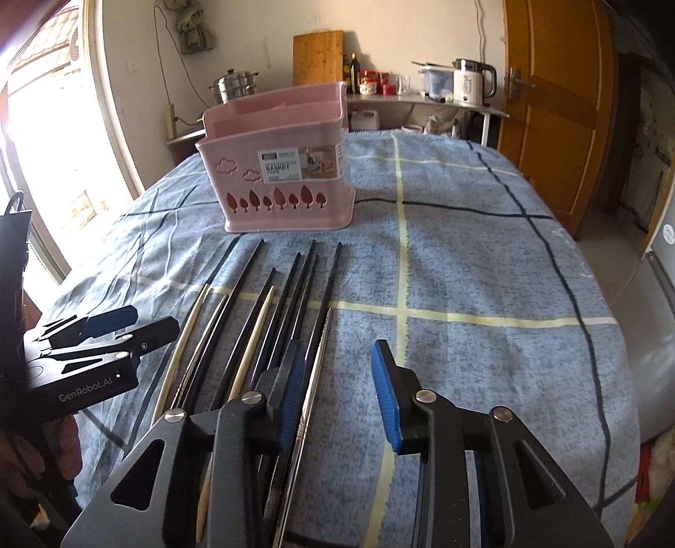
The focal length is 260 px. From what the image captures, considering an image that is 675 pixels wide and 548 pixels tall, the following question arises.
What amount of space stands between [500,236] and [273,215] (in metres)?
0.237

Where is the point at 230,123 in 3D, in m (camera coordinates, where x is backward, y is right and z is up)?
(-0.224, -0.112, 0.171)

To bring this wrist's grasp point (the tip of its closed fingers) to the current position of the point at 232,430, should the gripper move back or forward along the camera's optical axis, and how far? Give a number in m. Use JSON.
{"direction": "back", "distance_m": 0.070}

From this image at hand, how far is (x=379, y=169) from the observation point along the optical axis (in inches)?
13.89

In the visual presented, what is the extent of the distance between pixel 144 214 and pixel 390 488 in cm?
50.4

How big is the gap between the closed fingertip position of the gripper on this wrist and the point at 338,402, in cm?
3.4

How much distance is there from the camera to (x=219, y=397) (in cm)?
14.4

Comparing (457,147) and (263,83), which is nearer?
(457,147)

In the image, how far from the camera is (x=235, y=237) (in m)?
0.263

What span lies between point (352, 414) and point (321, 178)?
7.62 inches

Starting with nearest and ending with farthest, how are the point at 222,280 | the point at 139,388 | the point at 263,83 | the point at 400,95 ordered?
the point at 139,388 < the point at 222,280 < the point at 400,95 < the point at 263,83

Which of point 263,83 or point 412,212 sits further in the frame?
point 263,83

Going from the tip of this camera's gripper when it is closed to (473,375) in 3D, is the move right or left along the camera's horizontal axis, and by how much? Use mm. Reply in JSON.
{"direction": "right", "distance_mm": 85}

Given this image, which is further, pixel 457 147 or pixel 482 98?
pixel 482 98

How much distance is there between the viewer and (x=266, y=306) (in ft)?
0.628

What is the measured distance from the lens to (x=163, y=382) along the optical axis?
152mm

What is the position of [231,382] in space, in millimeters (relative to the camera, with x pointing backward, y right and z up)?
(-153, -68, -65)

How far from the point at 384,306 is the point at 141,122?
1617 mm

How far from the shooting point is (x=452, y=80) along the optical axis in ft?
2.999

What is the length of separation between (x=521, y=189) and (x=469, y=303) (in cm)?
26.4

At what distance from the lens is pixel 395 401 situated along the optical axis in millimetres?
75

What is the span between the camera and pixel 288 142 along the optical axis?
19.8cm

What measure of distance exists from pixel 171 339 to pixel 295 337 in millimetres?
94

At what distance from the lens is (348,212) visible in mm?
264

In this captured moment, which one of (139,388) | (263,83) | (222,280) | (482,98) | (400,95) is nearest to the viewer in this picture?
(139,388)

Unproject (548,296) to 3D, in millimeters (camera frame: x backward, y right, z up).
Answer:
(-166, 181, -12)

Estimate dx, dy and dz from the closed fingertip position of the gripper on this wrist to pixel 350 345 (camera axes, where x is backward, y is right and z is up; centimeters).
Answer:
(-3.4, 0.9, -0.4)
